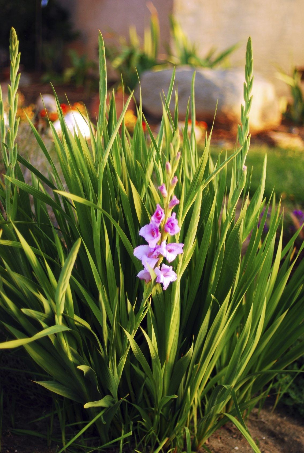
Between the large gray rock at pixel column 211, row 93 and the spot at pixel column 225, row 278, which is further from where the shot was taken?
The large gray rock at pixel column 211, row 93 sits farther back.
Between the pink gladiolus flower at pixel column 149, row 253 and the spot at pixel column 257, row 97, which is further from where the shot was taken?
The spot at pixel column 257, row 97 sits farther back.
Depth estimate for the green flower stem at pixel column 246, row 111, please.
Depth: 1.40 meters.
Give me the depth of the purple flower at pixel column 165, row 275.
Approximately 1.38 meters.
Checking: how far is the purple flower at pixel column 165, row 275 from the pink gladiolus flower at pixel column 149, row 253?
Estimated: 0.06 meters.
What depth does the camera see the spot at pixel column 34, row 239 at?
The spot at pixel column 34, row 239 sits about 1.49 meters away.
Report the depth value at the spot at pixel column 167, row 230.
1.35 meters, roughly.
